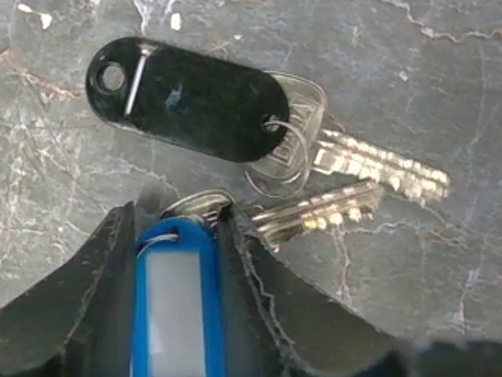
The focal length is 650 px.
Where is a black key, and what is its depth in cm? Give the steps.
Pixel: (189, 98)
Edges: (88, 72), (269, 121)
Apparent span = √((269 - 88)² + (121 - 72)²) = 188 px
Physical span ≈ 4.4 cm
Distance = focal length · physical span / apparent span = 650 · 4.4 / 188 = 15.2 cm
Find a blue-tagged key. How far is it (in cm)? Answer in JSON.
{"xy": [180, 364], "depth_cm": 15.2}
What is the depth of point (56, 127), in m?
0.158
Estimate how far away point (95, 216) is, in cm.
15.8
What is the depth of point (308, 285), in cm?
9.5
